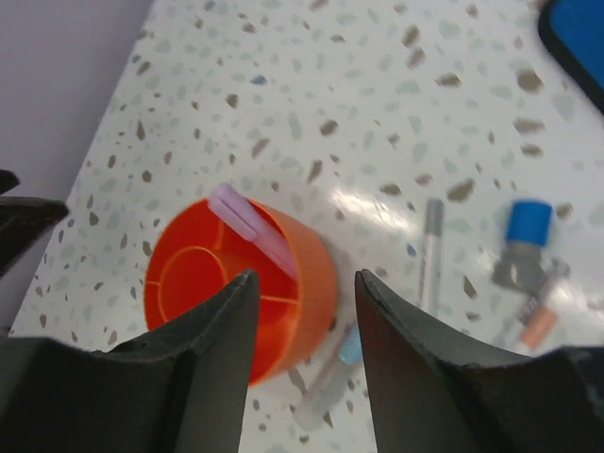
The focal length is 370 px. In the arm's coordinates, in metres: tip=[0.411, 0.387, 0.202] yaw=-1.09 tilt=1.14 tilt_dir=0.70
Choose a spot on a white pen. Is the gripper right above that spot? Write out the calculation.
White pen: at (435, 207)
Going straight down, the gripper lands at: (402, 295)
Gap right in the picture ≈ 0.031 m
Gap up in the picture ≈ 0.073 m
Picture right, in the arm's axes = (cos(yaw), sin(yaw)) = (cos(-1.09), sin(-1.09)) = (0.462, -0.887)
Picture up, in the arm's axes = (-sin(yaw), cos(yaw)) = (0.887, 0.462)
Move = gap right × picture right + gap up × picture up = 0.031 × (0.462, -0.887) + 0.073 × (0.887, 0.462) = (0.079, 0.006) m
New position = tip + move = (0.411, 0.387) + (0.079, 0.006) = (0.490, 0.393) m
Distance to move = √(0.079² + 0.006²) = 0.079 m
Lined up (within 0.02 m)? 0.079 ≥ 0.02, so no
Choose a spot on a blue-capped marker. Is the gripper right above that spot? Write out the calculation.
Blue-capped marker: at (519, 271)
Going straight down, the gripper lands at: (402, 295)
Gap right in the picture ≈ 0.087 m
Gap up in the picture ≈ 0.013 m
Picture right, in the arm's axes = (cos(yaw), sin(yaw)) = (cos(-1.09), sin(-1.09)) = (0.462, -0.887)
Picture up, in the arm's axes = (-sin(yaw), cos(yaw)) = (0.887, 0.462)
Move = gap right × picture right + gap up × picture up = 0.087 × (0.462, -0.887) + 0.013 × (0.887, 0.462) = (0.052, -0.071) m
New position = tip + move = (0.411, 0.387) + (0.052, -0.071) = (0.463, 0.316) m
Distance to move = √(0.052² + (-0.071)²) = 0.088 m
Lined up (within 0.02 m)? 0.088 ≥ 0.02, so no
